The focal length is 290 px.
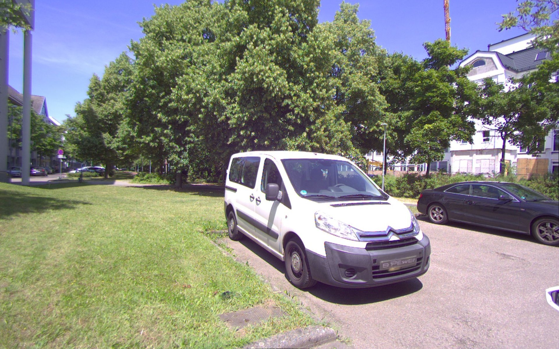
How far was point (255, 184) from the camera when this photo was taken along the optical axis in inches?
200

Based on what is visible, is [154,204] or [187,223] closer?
[187,223]

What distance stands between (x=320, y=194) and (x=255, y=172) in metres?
1.62

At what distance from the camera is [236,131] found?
1340 cm

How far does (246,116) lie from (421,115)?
11.9 m

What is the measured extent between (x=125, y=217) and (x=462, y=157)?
5112 centimetres

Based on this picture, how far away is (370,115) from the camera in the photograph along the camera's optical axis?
1932 centimetres

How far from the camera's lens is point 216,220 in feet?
24.2

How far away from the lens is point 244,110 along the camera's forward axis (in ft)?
40.7

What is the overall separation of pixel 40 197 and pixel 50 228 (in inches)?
143

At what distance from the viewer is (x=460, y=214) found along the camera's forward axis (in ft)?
27.4

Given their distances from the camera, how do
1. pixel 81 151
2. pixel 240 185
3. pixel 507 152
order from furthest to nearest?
pixel 507 152 > pixel 81 151 > pixel 240 185

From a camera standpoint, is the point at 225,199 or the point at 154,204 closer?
the point at 225,199

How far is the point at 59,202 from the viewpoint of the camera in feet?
23.3

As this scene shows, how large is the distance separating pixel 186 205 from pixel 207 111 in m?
5.35

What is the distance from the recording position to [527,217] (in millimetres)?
6983

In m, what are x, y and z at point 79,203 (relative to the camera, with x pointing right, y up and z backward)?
(-5.25, -0.67, -7.43)

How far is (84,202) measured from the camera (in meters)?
7.70

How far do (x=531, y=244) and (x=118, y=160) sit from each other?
4585 centimetres

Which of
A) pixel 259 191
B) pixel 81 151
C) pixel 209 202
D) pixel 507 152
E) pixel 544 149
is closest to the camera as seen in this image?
pixel 259 191

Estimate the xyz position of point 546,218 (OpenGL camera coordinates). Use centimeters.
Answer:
(609, -93, -657)

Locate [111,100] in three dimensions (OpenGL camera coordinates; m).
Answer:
(-18.94, 8.11, -31.81)

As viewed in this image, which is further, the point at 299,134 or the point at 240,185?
the point at 299,134
